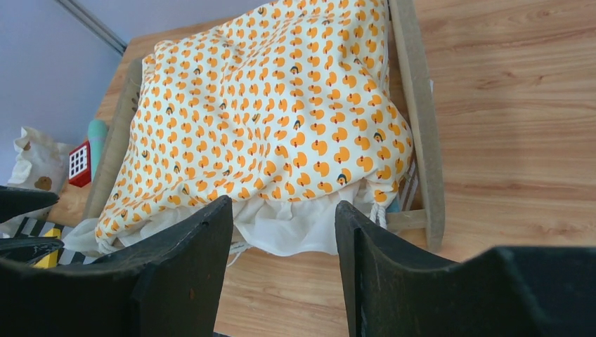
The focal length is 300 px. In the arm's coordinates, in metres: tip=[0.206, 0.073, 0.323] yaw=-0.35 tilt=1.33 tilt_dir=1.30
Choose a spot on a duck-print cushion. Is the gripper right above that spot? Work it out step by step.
Duck-print cushion: pixel (270, 123)
Where the gripper would land: (371, 270)
Error right in the picture ≈ -0.074 m
Error up in the picture ≈ 0.147 m
Picture right, in the arm's axes = (cos(yaw), sin(yaw)) = (cos(-0.35), sin(-0.35)) = (0.939, -0.343)
Picture up, in the arm's axes = (-sin(yaw), cos(yaw)) = (0.343, 0.939)
Move = error right × picture right + error up × picture up = -0.074 × (0.939, -0.343) + 0.147 × (0.343, 0.939) = (-0.019, 0.163) m
Goal = tip + move = (0.206, 0.073) + (-0.019, 0.163) = (0.187, 0.236) m
Distance to move = √((-0.019)² + 0.163²) = 0.164 m
Lined up (within 0.02 m)? 0.164 ≥ 0.02, so no
